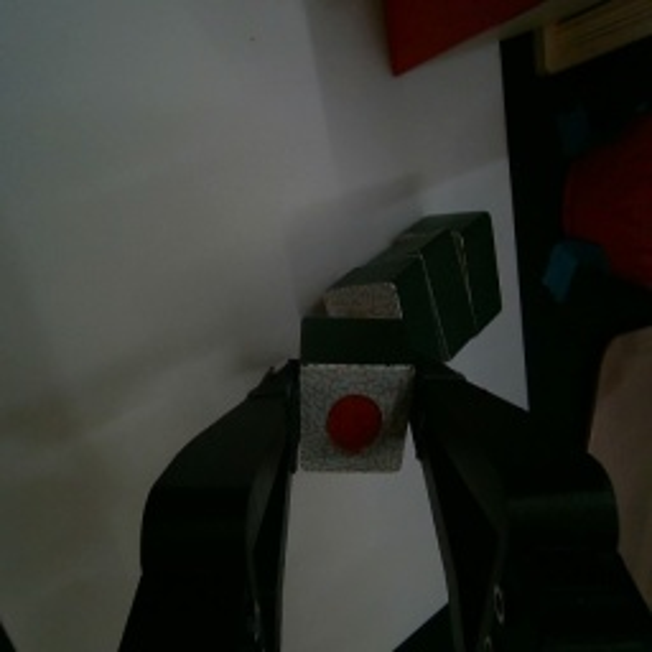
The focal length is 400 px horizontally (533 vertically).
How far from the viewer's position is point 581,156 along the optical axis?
251mm

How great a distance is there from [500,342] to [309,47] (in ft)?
0.56

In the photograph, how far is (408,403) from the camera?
4.64 inches

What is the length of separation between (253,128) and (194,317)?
0.217ft

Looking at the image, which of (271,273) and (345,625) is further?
(345,625)

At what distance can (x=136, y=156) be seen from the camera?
154mm

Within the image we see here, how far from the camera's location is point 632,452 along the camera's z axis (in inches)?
13.15

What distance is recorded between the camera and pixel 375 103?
7.60 inches

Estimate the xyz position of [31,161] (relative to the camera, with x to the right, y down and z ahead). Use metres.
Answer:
(-0.107, -0.044, 0.142)

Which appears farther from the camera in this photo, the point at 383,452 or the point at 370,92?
the point at 370,92

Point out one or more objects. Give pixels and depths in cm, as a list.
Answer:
- dark green sushi roll (421, 278): 16.9 cm

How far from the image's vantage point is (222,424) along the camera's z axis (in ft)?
0.31

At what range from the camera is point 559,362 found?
0.28 m

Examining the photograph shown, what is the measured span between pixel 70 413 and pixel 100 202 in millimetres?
65

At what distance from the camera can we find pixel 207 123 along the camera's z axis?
163mm

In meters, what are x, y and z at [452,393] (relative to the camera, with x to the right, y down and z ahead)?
(0.033, 0.013, 0.107)

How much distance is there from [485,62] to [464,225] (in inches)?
3.20

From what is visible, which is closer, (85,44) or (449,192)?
(85,44)
